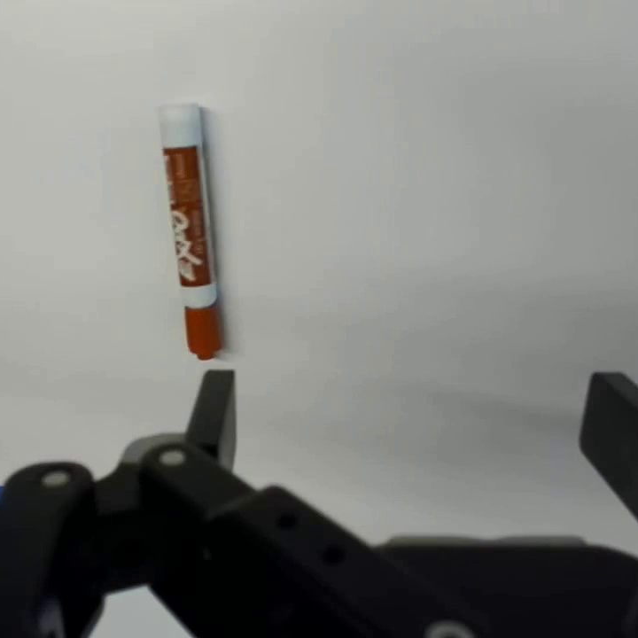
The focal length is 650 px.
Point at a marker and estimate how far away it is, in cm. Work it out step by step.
Location: (191, 218)
Opposite edges: (181, 104), (203, 359)
Size in pixels = √((203 - 181)² + (359 - 104)²) = 256 px
Physical size ≈ 12.3 cm
Depth = focal length × physical size / size in pixels = 650 × 12.3 / 256 = 31.2 cm
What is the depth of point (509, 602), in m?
0.09
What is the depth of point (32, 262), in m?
0.34
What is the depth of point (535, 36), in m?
0.26
